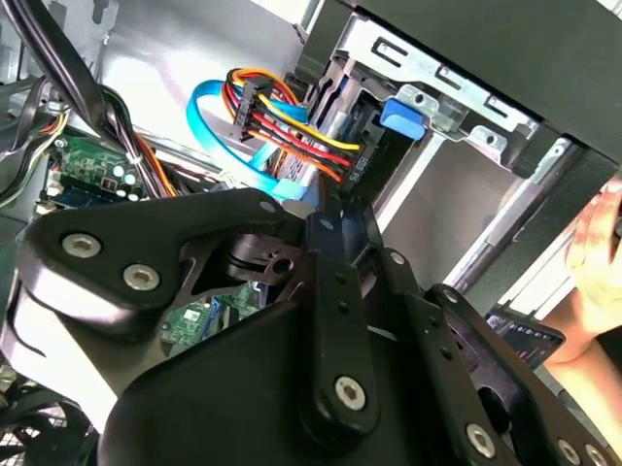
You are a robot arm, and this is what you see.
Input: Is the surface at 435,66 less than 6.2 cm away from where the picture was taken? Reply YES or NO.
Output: NO
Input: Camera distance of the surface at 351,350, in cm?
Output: Around 7.4 cm
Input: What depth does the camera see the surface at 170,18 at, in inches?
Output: Around 10.2 in
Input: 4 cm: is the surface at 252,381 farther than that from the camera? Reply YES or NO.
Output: YES
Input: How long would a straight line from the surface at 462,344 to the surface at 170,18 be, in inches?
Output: Around 10.6 in
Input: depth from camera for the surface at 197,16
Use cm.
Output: Around 25.8 cm
